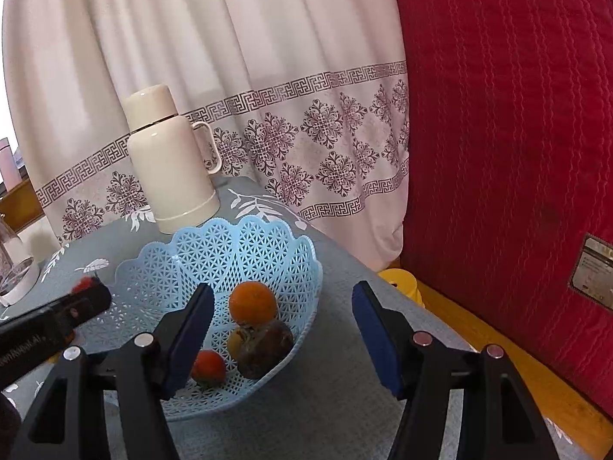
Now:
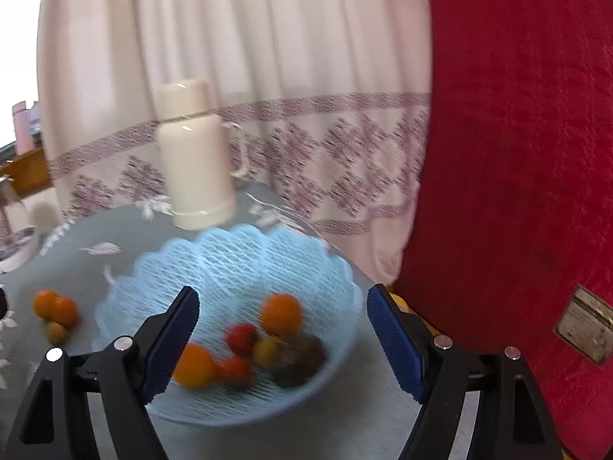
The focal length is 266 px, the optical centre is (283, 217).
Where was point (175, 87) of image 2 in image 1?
[137, 97]
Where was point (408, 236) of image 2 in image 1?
[405, 208]
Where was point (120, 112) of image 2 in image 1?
[96, 131]
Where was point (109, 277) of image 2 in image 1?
hidden
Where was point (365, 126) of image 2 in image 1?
[343, 103]
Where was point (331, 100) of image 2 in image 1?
[303, 84]
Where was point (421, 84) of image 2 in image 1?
[395, 53]
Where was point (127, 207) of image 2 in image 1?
[116, 222]
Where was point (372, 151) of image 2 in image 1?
[354, 127]
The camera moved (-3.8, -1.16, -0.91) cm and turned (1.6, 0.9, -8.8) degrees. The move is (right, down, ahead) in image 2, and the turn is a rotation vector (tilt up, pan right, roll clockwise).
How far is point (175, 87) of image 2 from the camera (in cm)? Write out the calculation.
Match in image 1: (137, 97)
Lens distortion: too large to triangulate
Depth by eye ≈ 35.7 cm
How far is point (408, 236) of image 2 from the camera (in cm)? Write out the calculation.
Match in image 1: (405, 208)
Lens distortion: too large to triangulate
Depth by eye ≈ 102.5 cm
